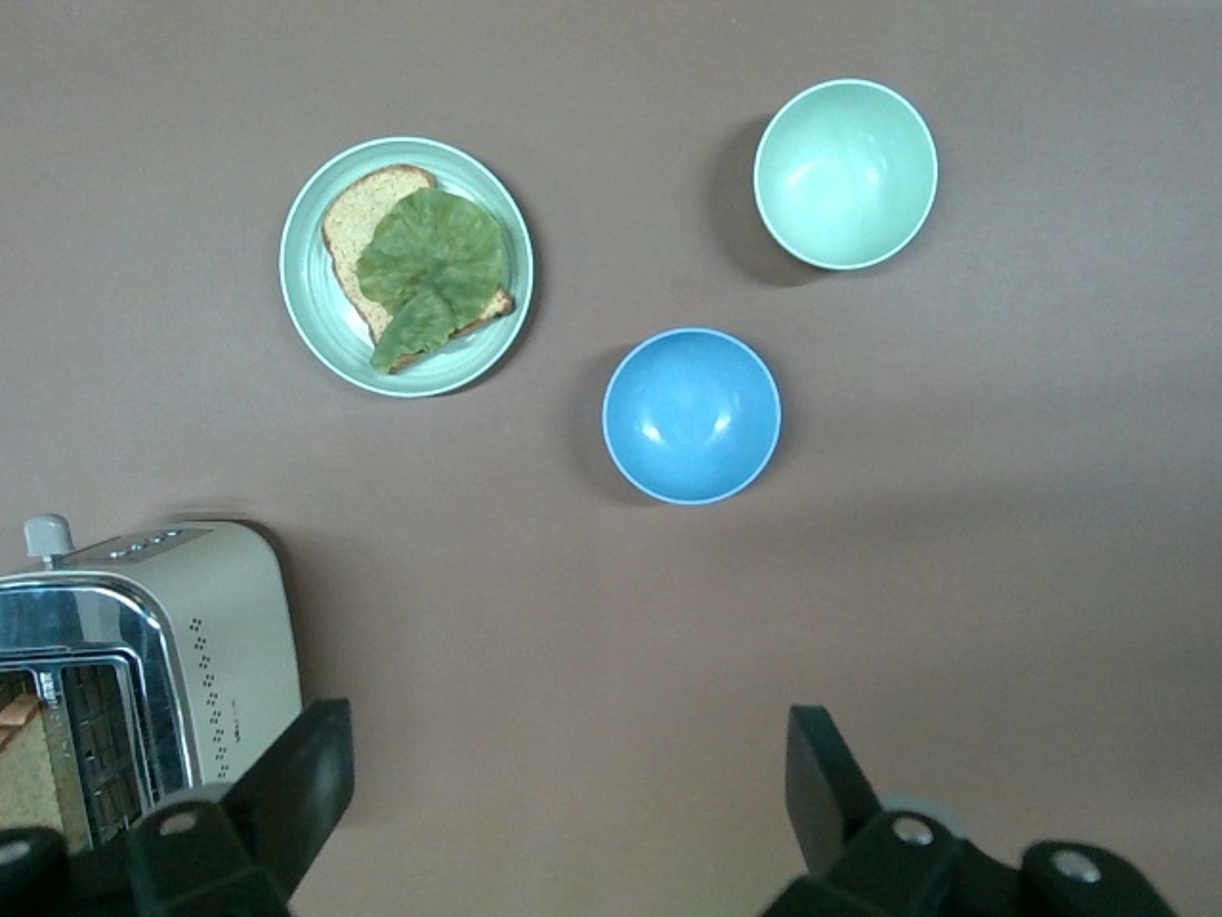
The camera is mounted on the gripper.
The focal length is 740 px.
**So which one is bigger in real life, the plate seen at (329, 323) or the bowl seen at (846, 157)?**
The plate.

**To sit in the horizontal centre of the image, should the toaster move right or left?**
Right.

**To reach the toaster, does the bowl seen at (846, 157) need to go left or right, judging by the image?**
Left.

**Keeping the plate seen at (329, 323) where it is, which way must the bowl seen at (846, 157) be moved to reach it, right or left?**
Left.

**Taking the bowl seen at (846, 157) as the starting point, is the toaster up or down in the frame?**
Down.

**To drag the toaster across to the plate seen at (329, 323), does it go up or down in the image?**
Up.

